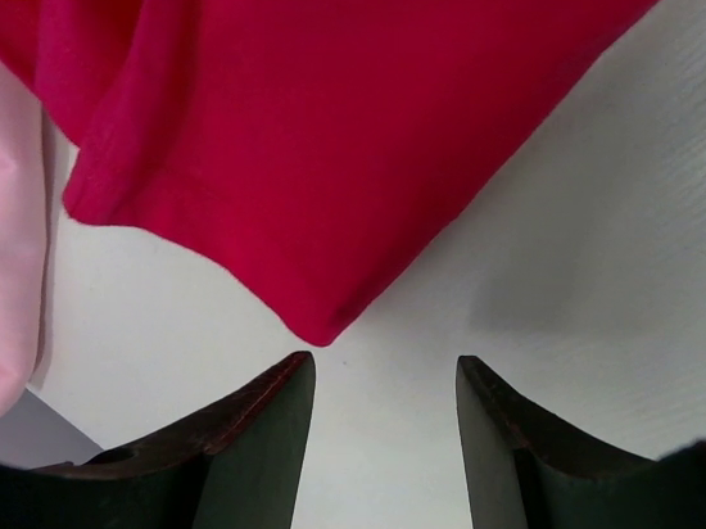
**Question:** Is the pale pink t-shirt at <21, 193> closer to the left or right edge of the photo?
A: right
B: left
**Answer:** B

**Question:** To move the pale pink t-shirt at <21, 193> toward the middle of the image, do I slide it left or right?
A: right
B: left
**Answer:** A

